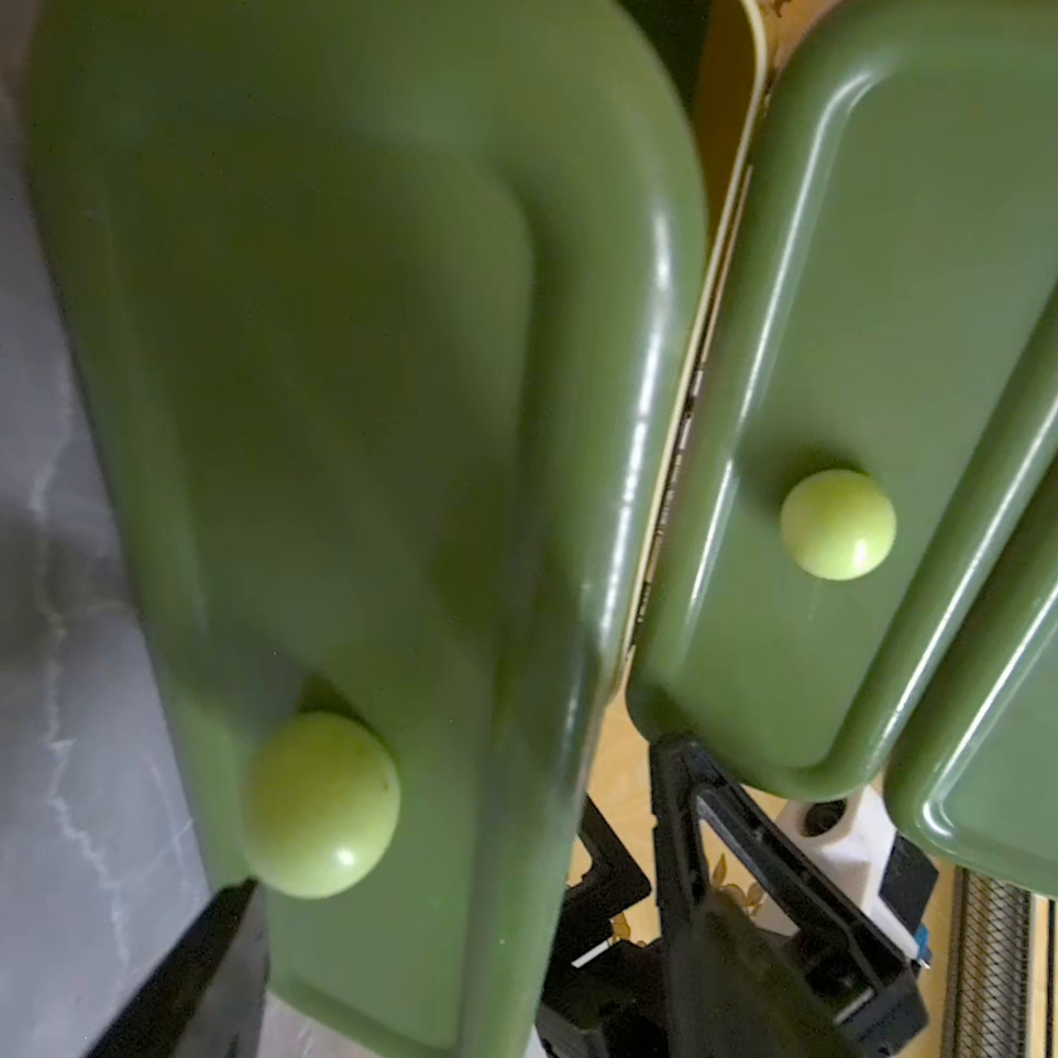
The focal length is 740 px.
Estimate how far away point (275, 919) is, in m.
0.141
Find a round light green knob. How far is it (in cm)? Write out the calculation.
Position in the image: (319, 804)
Endpoints: (245, 805), (399, 805)
Apparent size = 399 - 245 = 154 px
True size ≈ 2.1 cm
Depth = focal length × true size / apparent size = 740 × 2.1 / 154 = 10.1 cm
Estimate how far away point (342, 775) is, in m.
0.100
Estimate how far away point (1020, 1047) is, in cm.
51.6
